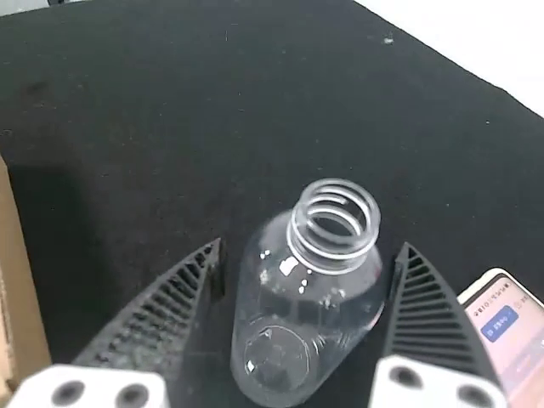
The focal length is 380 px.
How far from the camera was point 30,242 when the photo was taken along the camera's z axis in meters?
0.208

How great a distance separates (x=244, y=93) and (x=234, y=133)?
4.6 centimetres

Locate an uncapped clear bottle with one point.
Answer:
(310, 288)

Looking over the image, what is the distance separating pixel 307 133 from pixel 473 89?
0.506 feet

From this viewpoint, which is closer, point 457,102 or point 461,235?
point 461,235

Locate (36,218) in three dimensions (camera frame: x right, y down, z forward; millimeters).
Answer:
(-129, 10, 218)

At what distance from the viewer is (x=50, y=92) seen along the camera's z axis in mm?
281

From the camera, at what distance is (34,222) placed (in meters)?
0.216

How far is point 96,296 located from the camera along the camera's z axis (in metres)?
0.192

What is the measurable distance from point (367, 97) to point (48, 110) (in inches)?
9.22

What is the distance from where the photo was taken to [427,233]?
0.226 meters

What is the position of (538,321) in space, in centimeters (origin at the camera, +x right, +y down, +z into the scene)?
(13.5, 6.0, 19.1)

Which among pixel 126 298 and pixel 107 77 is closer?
pixel 126 298

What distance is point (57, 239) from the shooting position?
0.211 m

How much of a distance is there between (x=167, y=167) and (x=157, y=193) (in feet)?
0.067

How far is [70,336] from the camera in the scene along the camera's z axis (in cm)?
18.1

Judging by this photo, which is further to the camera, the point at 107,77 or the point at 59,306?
the point at 107,77

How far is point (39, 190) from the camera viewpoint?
0.229 m
